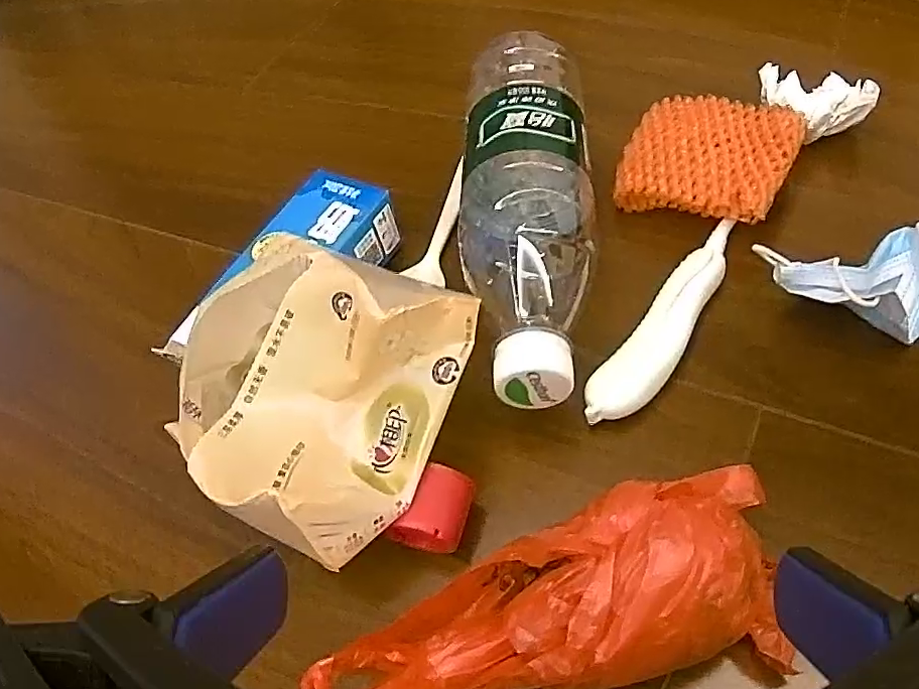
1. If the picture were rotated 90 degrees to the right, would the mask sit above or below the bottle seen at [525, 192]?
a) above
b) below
b
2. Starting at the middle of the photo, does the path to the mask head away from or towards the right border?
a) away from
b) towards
b
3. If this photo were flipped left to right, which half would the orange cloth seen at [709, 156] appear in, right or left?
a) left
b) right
a
